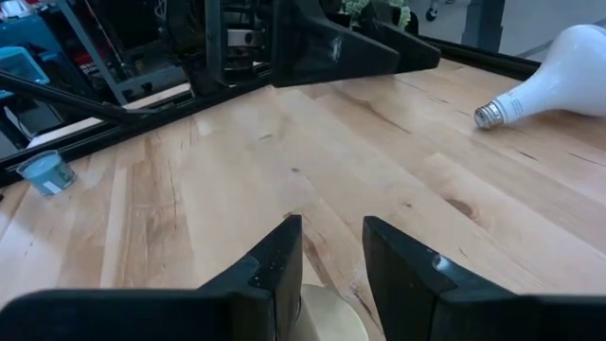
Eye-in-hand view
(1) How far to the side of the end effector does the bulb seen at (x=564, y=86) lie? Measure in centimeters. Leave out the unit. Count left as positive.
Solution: -23.4
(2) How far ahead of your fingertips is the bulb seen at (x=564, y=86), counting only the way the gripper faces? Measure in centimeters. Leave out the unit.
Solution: 20.1
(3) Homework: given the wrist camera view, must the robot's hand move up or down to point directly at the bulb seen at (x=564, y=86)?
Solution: up
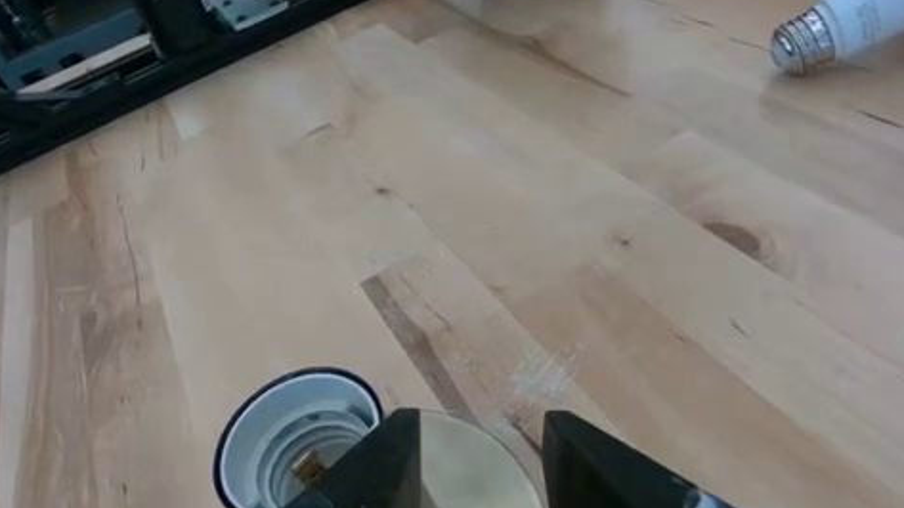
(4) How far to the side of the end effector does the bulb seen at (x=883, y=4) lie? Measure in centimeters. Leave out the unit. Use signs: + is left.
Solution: -19.3
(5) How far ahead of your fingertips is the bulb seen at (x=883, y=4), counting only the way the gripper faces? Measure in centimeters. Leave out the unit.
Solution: 21.0
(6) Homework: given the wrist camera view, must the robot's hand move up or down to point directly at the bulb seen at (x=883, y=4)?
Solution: up
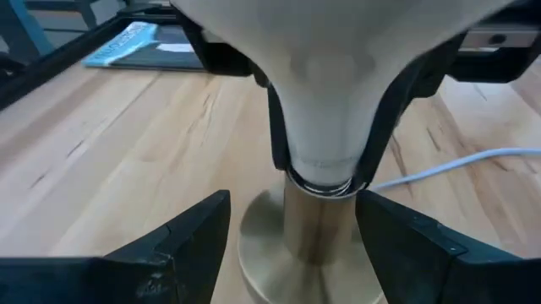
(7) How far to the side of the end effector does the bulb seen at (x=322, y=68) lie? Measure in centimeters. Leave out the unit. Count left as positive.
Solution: -0.2
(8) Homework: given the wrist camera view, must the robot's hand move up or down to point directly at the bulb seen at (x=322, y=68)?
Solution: up
